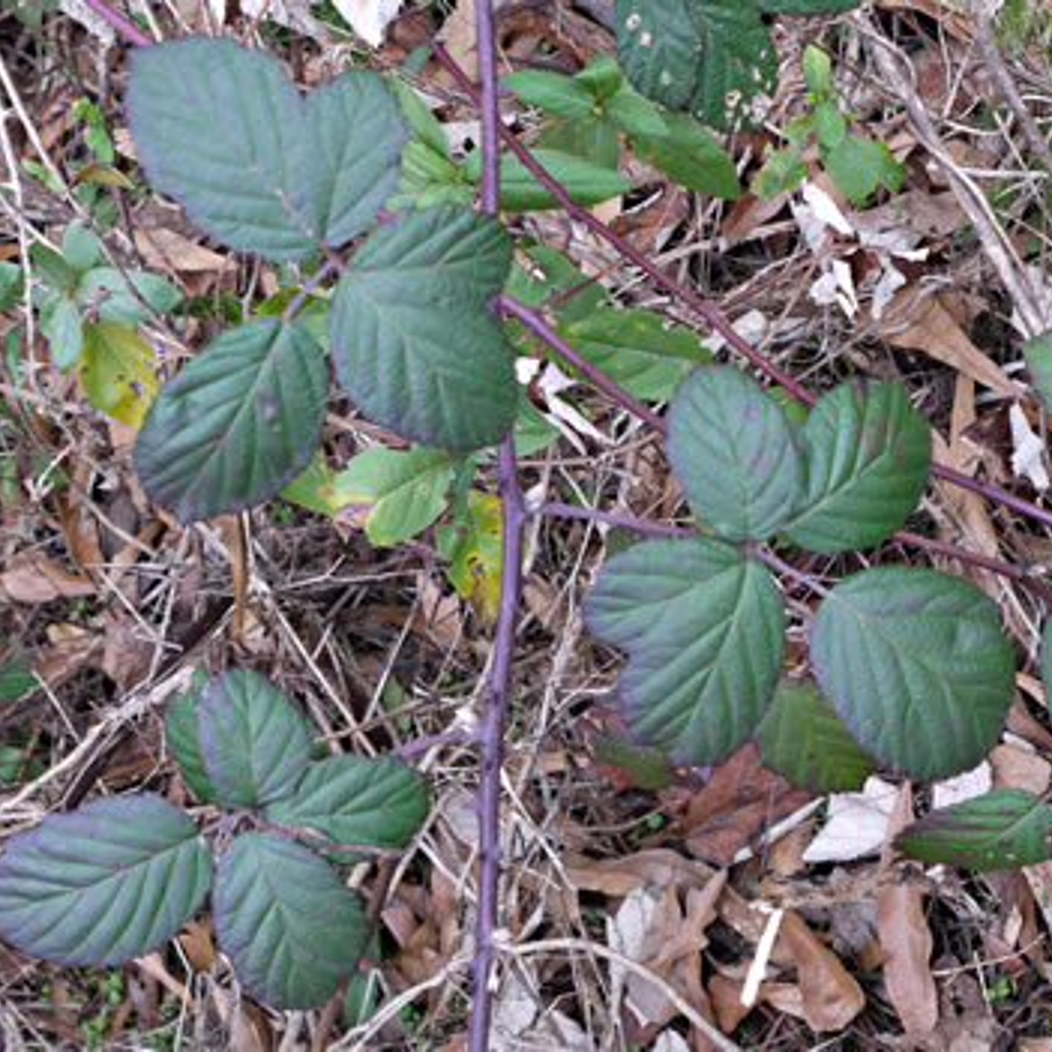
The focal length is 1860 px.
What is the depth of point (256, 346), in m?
0.476
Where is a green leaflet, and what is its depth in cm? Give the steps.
Pixel: (262, 145)
Endpoints: (127, 94), (388, 193)
Size in pixels = √((388 − 127)² + (193 − 94)²) = 279 px
Actual size ≈ 7.1 cm
Distance = focal length × actual size ÷ size in pixels = 1860 × 7.1 ÷ 279 = 47.3 cm
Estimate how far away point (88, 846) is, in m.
0.508
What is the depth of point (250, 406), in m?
0.470
